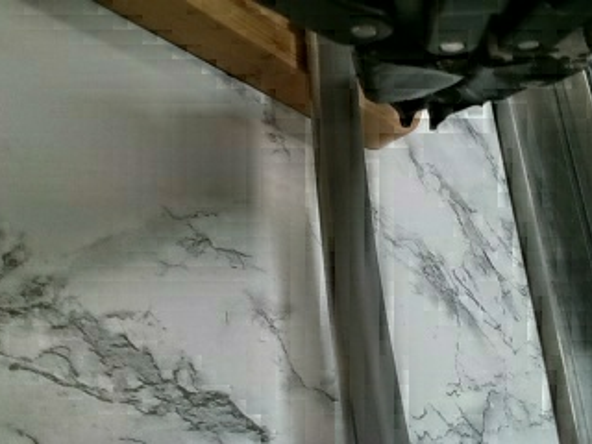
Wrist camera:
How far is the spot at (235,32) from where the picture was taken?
190mm
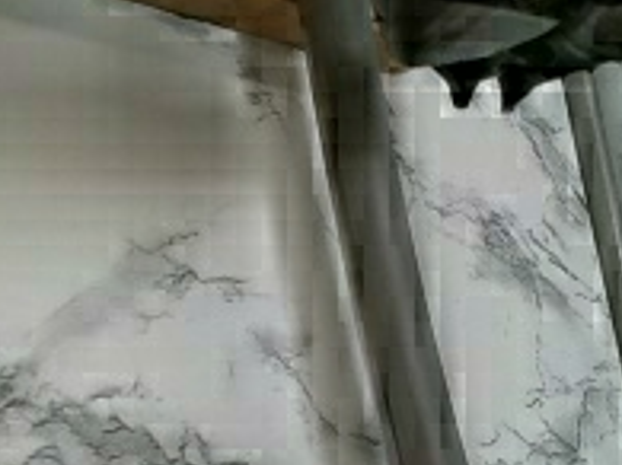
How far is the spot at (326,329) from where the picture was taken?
255mm
